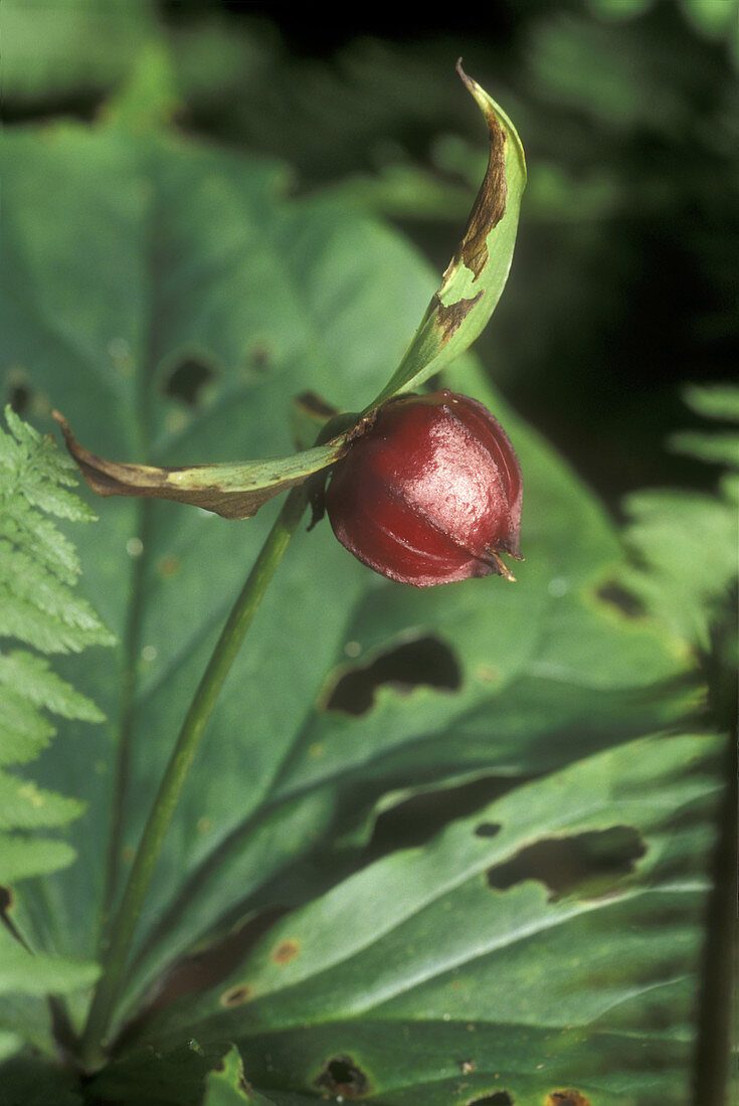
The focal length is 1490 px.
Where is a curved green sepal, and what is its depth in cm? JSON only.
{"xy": [471, 257], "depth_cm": 13.1}
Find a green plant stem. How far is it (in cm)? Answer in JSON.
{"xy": [177, 777], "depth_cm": 15.0}
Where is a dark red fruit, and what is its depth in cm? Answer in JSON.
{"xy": [428, 491], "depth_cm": 13.5}
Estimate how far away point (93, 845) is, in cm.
18.8
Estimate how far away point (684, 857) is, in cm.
17.2
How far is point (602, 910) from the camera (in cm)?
17.0
